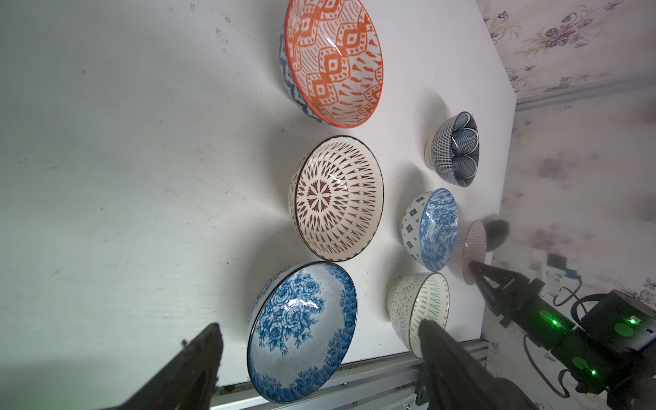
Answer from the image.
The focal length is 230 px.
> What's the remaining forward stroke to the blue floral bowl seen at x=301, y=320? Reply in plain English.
Along the tool axis, the blue floral bowl seen at x=301, y=320 sits beyond the tool tip by 11.1 centimetres.
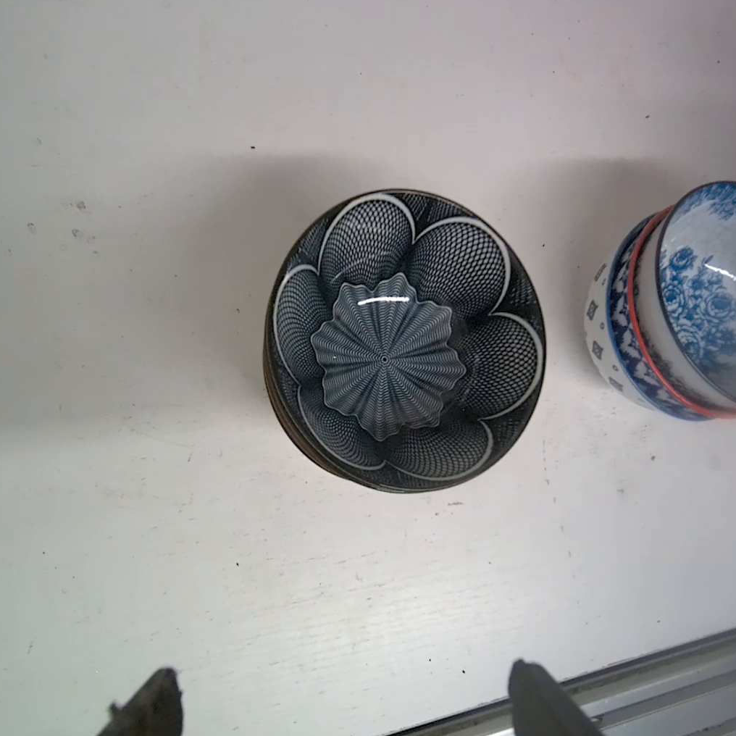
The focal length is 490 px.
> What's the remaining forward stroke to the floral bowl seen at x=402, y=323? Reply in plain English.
Along the tool axis, the floral bowl seen at x=402, y=323 sits beyond the tool tip by 16.8 centimetres.
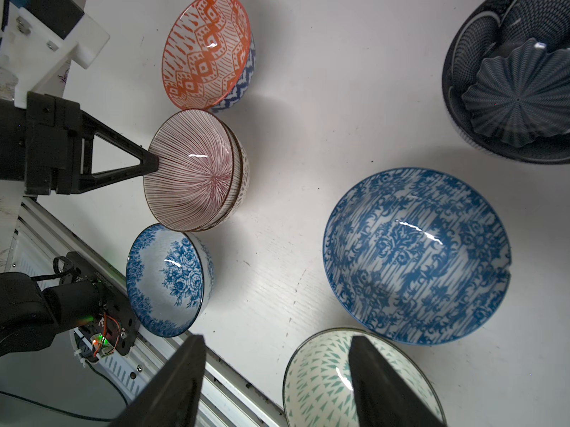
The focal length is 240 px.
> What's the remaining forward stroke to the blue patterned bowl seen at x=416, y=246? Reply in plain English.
Along the tool axis, the blue patterned bowl seen at x=416, y=246 sits beyond the tool tip by 11.2 centimetres.
